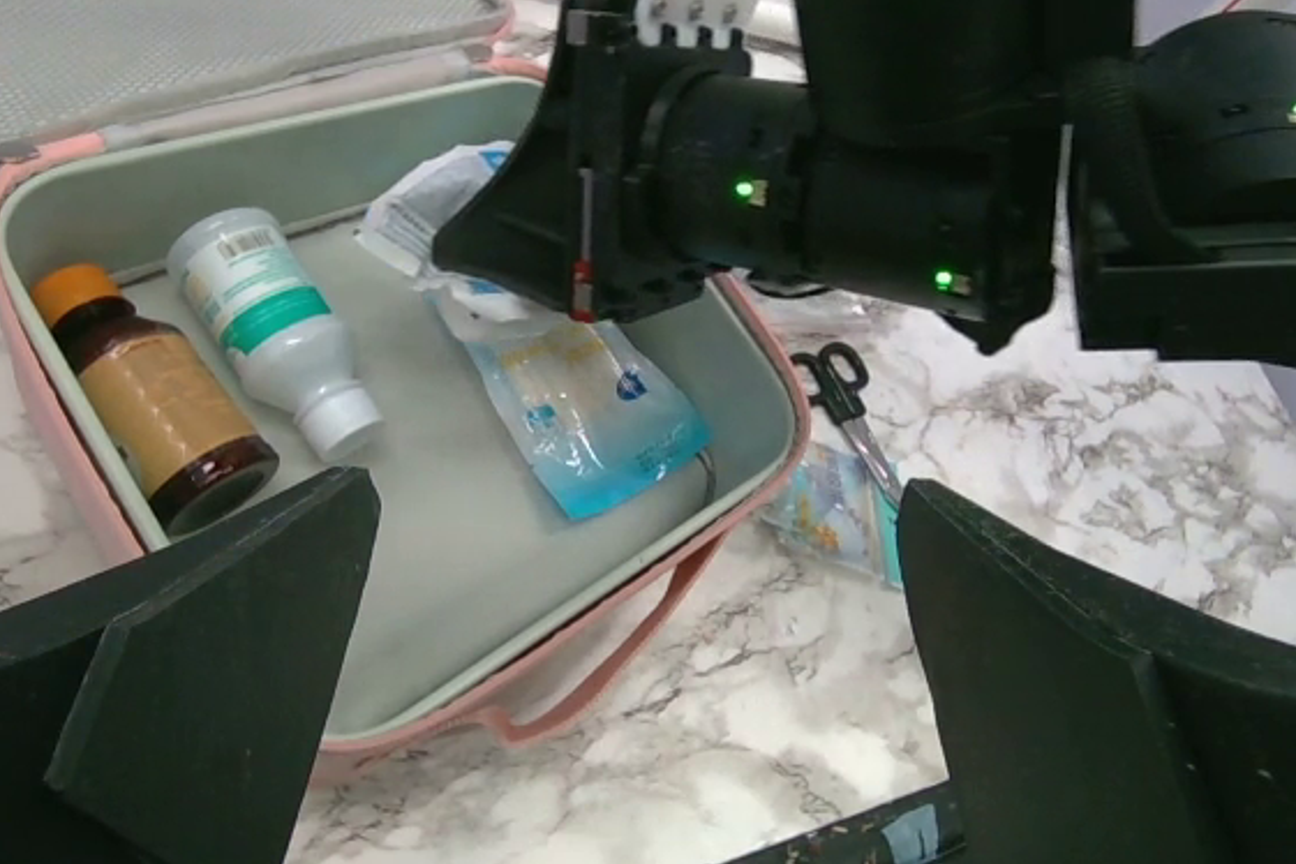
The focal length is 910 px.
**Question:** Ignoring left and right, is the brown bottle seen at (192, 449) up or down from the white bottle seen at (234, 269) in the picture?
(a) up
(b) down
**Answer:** b

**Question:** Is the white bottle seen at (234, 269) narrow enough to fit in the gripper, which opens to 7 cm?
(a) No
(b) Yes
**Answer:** b

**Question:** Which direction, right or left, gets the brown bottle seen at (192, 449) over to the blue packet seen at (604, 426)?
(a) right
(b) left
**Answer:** a

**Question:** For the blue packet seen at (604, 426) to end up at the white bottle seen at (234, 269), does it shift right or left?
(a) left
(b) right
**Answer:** a

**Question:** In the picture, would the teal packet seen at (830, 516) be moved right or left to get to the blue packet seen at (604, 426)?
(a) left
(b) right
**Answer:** a

